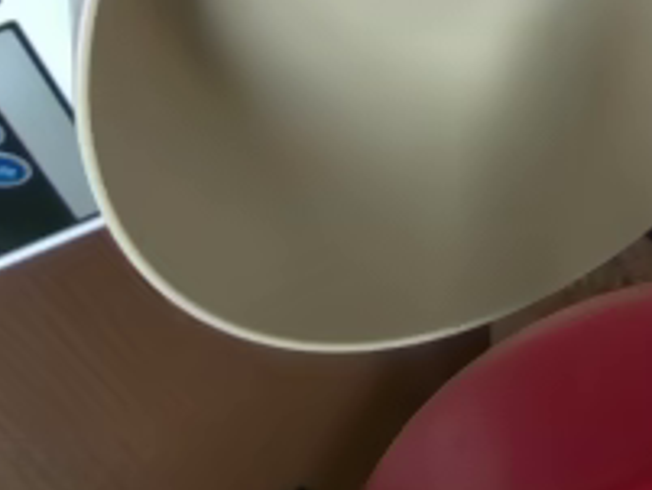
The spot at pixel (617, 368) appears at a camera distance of 0.08 m.
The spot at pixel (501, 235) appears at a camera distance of 0.26 m.
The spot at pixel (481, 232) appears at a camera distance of 0.26 m.
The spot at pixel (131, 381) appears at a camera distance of 0.38 m.
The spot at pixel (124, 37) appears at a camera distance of 0.19 m.
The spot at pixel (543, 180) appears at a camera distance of 0.26 m.
